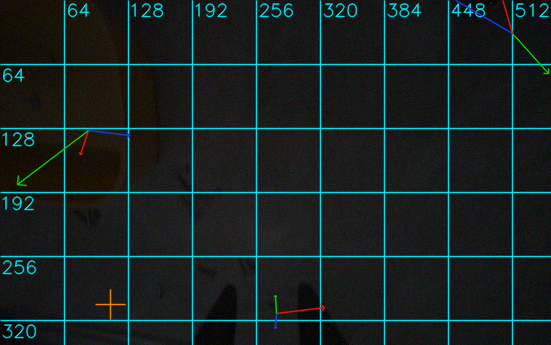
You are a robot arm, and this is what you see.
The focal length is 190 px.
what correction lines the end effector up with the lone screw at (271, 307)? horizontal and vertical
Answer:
0 centimetres to the right / 17 centimetres down
